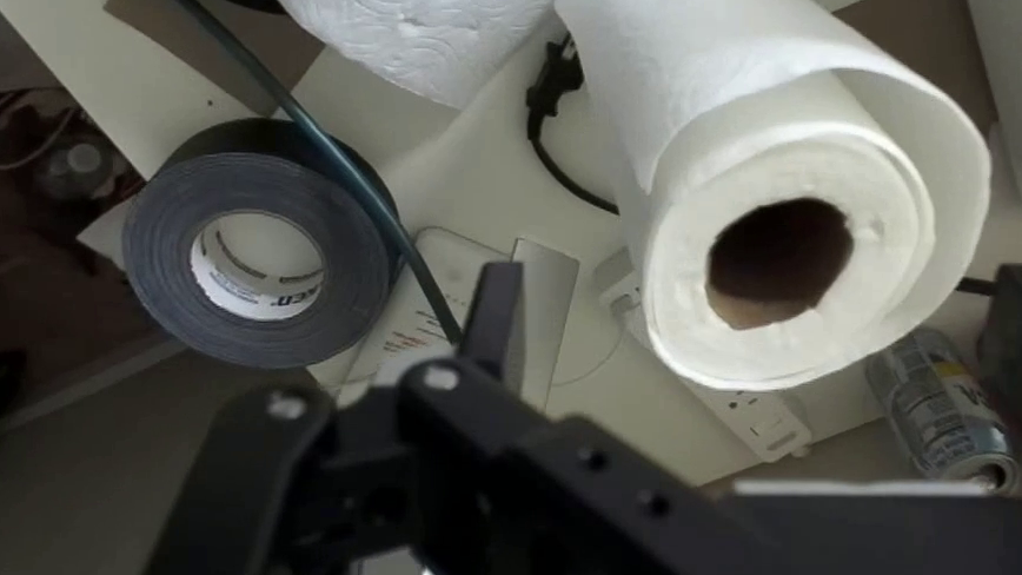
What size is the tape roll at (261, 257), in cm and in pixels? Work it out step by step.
True size ≈ 15.0 cm
Edge pixels: (175, 153), (328, 356)
Size in pixels = √((328 − 175)² + (356 − 153)²) = 254 px
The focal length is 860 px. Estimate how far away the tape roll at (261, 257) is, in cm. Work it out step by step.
Distance from the camera = focal length × true size / size in pixels = 860 × 15.0 / 254 = 50.8 cm
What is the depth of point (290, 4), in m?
0.415
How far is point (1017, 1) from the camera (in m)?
0.420
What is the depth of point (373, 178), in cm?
52.1
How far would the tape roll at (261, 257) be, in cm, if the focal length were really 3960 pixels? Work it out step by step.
Distance from the camera = focal length × true size / size in pixels = 3960 × 15.0 / 254 = 233.9 cm
